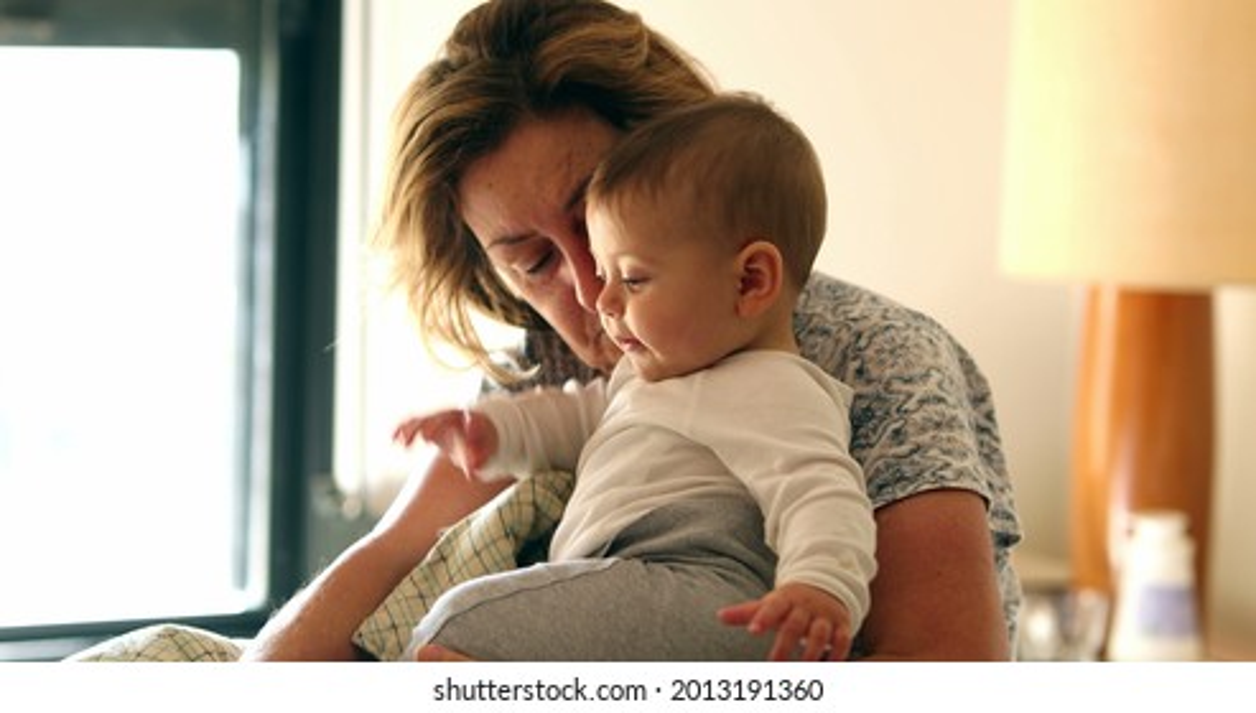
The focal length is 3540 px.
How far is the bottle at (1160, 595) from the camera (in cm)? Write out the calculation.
Endpoints: (1155, 510), (1154, 661)
Actual span ≈ 14.8 cm
Apparent span = √((1155 - 1154)² + (661 - 510)²) = 151 px
Depth = focal length × actual span / apparent span = 3540 × 14.8 / 151 = 347.0 cm
